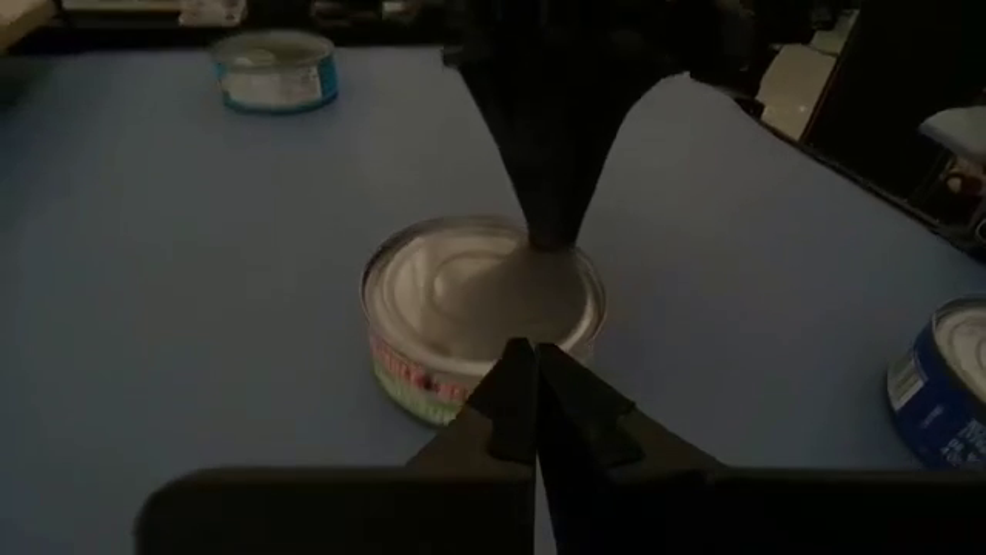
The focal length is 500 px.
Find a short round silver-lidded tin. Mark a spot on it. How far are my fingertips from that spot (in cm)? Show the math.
Where the fingertips would meet: pixel (542, 370), depth ≈ 11.0 cm
Short round silver-lidded tin: pixel (464, 292), depth ≈ 16.9 cm
Ahead = object depth − fingertip depth = 16.9 − 11.0 = 5.9 cm
Right of the fingertips ≈ -2.1 cm
Down from the fingertips ≈ -1.6 cm
Total distance = √(ahead² + right² + down²) = √(5.9² + (-2.1)² + (-1.6)²) = 6.5 cm
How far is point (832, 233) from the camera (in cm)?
28.0
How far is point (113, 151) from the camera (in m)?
0.291
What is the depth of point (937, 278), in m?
0.255
